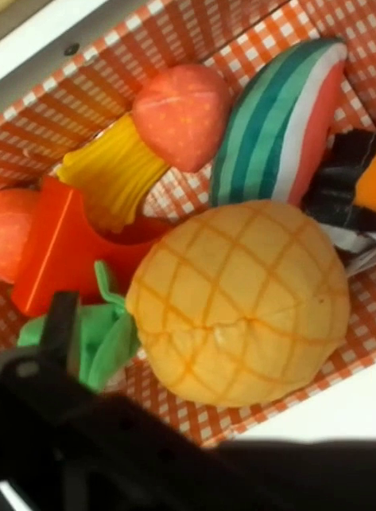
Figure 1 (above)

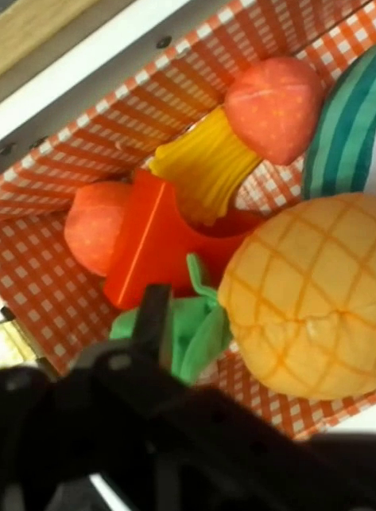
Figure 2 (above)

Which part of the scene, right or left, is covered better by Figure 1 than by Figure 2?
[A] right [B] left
A

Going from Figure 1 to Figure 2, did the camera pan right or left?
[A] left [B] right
A

